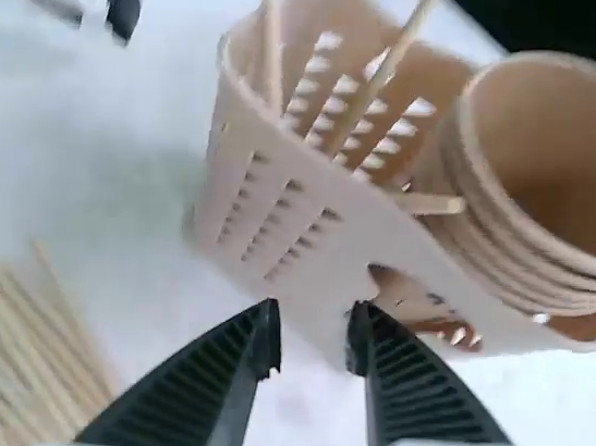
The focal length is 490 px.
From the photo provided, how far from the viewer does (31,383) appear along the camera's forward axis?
0.249m

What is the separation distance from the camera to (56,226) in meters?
0.287

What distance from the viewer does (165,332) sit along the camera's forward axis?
283 mm

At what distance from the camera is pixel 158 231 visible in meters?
0.306

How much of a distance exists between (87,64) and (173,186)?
108 millimetres

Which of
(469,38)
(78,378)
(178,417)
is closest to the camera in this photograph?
(178,417)

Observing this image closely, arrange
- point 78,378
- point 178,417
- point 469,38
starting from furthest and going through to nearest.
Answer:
point 469,38
point 78,378
point 178,417

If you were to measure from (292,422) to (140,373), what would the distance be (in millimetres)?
92

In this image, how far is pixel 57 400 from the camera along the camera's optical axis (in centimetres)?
25.0

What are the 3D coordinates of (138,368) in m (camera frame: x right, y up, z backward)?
(-0.088, -0.080, -0.271)

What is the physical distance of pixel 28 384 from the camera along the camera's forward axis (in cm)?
24.8

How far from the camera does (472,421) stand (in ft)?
0.282

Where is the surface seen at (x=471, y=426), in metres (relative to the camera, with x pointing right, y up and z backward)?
(0.029, -0.035, -0.084)

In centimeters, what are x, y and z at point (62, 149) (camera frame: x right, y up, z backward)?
(-14.7, 4.6, -30.8)

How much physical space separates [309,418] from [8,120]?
259 mm

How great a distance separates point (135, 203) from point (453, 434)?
26.4 cm

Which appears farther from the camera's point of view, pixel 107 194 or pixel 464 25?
pixel 464 25

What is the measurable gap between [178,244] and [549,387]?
27.9 cm

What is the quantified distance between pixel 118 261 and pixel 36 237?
4.7 cm

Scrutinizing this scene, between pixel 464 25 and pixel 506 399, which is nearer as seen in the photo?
pixel 506 399

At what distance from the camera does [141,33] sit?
366 mm

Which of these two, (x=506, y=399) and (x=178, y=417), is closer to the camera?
(x=178, y=417)

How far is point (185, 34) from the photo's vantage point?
37.8cm
